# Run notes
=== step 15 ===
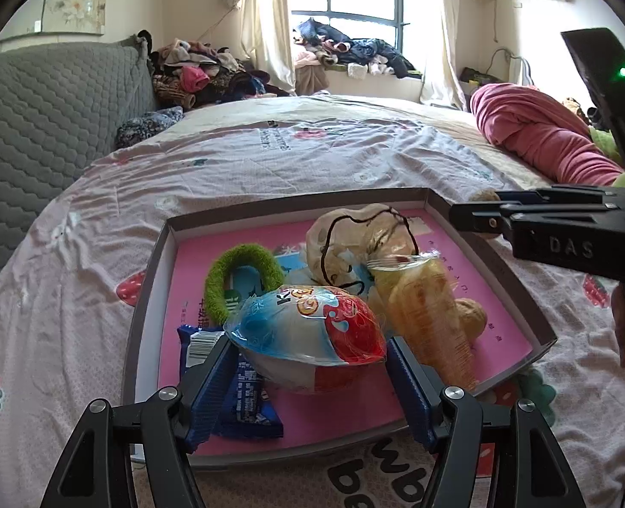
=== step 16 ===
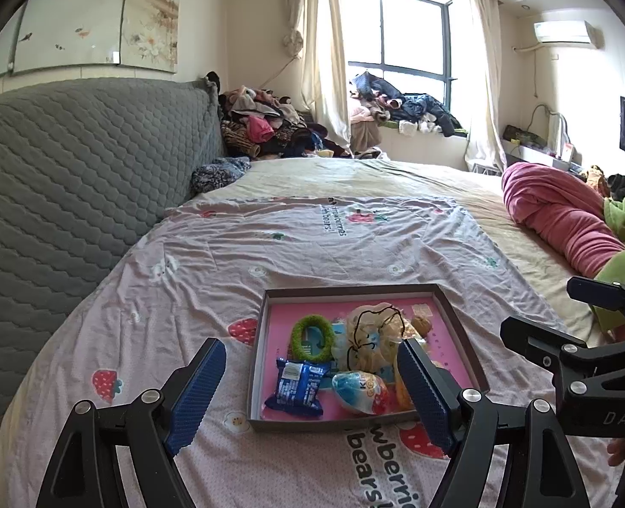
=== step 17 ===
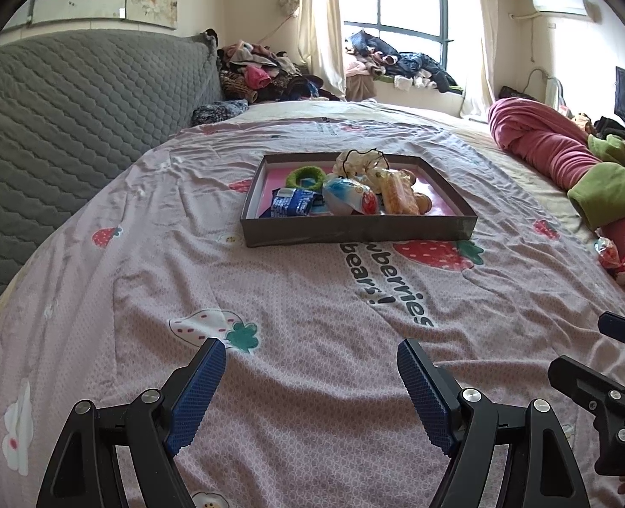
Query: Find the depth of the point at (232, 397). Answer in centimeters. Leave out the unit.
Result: 15.5
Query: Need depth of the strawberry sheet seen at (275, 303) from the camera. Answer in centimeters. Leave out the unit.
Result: 22.8
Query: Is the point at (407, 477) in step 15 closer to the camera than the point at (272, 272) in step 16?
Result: Yes
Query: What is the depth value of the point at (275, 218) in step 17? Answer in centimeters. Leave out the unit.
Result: 28.9
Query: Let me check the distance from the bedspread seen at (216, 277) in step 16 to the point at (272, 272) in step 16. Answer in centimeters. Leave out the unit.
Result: 11.6
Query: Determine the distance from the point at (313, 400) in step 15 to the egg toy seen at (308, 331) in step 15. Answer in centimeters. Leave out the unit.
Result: 7.5
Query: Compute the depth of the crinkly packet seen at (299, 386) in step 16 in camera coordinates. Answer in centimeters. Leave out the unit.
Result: 28.5
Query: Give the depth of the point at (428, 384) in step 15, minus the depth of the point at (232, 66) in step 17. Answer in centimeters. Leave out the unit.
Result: -140.5
